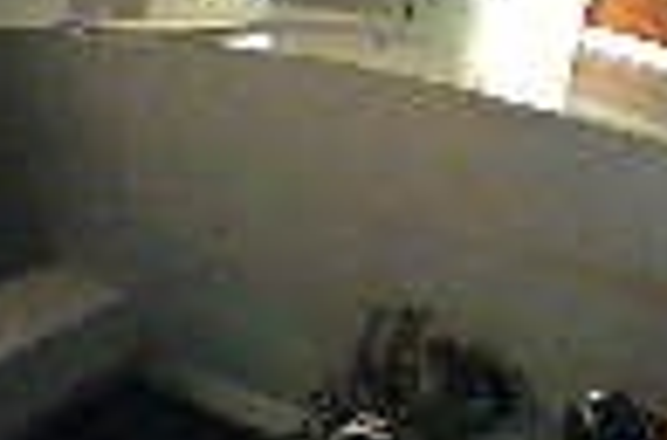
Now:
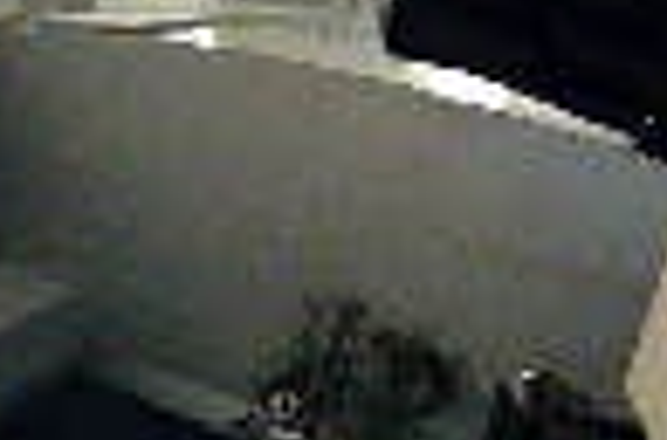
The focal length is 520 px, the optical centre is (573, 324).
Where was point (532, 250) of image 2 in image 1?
[598, 258]
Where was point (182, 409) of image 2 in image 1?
[237, 414]
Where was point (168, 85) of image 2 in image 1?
[221, 91]
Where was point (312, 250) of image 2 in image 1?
[370, 258]
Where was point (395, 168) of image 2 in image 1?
[455, 173]
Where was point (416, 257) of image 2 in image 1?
[476, 265]
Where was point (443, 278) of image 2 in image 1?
[504, 287]
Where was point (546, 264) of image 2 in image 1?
[612, 273]
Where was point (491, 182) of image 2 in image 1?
[555, 187]
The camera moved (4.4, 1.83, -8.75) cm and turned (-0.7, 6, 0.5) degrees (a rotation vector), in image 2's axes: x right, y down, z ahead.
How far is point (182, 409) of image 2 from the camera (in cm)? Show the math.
Same point in image 1: (237, 414)
Lens distortion: too large to triangulate
Depth ≈ 244.8 cm
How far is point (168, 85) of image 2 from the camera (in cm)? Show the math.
Same point in image 1: (221, 91)
Lens distortion: too large to triangulate
Depth ≈ 169.6 cm
